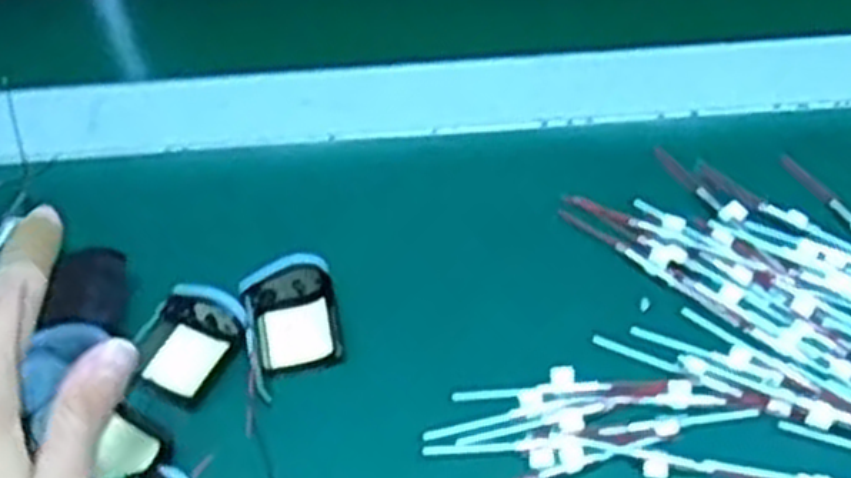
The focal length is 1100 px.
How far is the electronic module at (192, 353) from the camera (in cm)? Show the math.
Opposite edges: (228, 292), (154, 389)
Real size ≈ 4.8 cm
Size in the image = √((228 − 154)² + (389 − 292)²) = 122 px
Distance = focal length × real size ÷ size in the image = 1100 × 4.8 ÷ 122 = 43.3 cm
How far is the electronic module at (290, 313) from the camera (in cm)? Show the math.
Opposite edges: (280, 258), (308, 368)
Real size ≈ 4.6 cm
Size in the image = √((308 − 280)² + (368 − 258)²) = 114 px
Distance = focal length × real size ÷ size in the image = 1100 × 4.6 ÷ 114 = 44.4 cm
